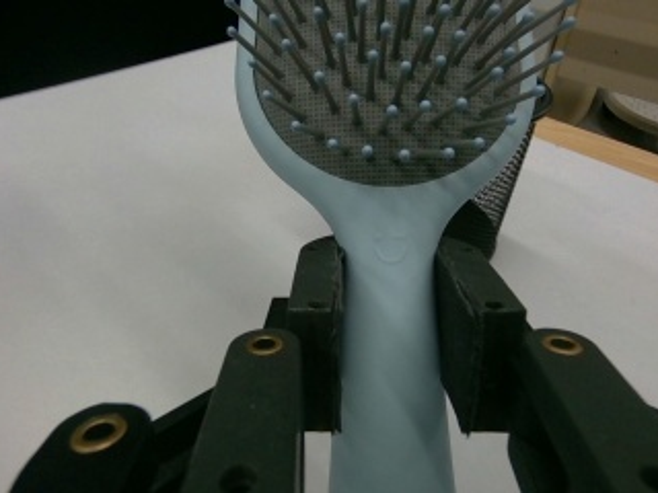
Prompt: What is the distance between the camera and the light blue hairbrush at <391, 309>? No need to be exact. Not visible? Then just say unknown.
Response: 9 cm.

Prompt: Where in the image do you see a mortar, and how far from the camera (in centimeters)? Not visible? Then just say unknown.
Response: unknown

